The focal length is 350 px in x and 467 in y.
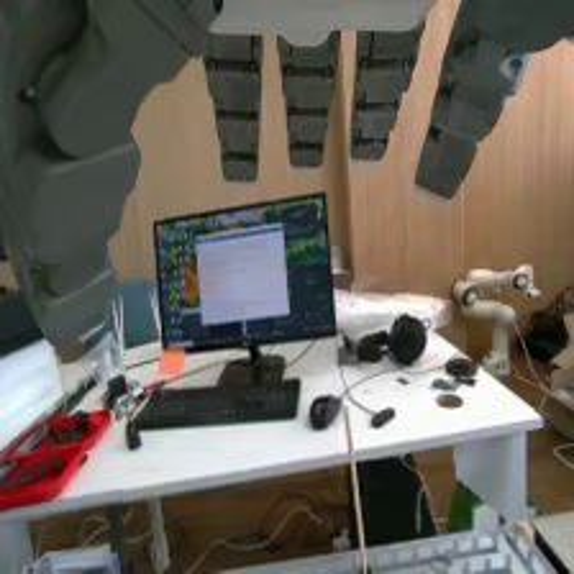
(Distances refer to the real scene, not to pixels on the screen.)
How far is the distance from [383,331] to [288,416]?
0.431m

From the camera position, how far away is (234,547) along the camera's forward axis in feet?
4.878

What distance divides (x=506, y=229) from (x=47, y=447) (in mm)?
2983

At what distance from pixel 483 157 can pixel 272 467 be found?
260.2cm

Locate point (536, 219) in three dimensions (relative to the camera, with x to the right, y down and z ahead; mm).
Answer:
(1913, -392, 2706)

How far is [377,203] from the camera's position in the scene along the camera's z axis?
2.530m

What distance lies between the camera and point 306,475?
1798 millimetres

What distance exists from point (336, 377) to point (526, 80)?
2.609 meters

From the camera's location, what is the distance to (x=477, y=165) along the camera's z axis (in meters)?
2.616

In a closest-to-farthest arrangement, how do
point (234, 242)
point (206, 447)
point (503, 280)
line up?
1. point (206, 447)
2. point (234, 242)
3. point (503, 280)

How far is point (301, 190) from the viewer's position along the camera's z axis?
272.6cm

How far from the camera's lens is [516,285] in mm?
2482

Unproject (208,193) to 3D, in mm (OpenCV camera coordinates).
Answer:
(-633, -538, 2713)

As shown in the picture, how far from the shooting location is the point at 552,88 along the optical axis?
101.49 inches

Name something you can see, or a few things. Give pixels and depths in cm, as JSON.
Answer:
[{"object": "white desk", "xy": [275, 442], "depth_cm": 79.0}, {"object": "keyboard", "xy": [219, 406], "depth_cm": 93.7}, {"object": "monitor", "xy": [244, 272], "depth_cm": 108.1}, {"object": "mouse", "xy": [326, 411], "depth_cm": 81.9}, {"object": "red tray", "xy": [44, 475], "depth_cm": 76.9}]

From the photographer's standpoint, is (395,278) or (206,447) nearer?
(206,447)

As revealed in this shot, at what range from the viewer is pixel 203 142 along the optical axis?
105.22 inches

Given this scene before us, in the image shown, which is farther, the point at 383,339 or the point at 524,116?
the point at 524,116
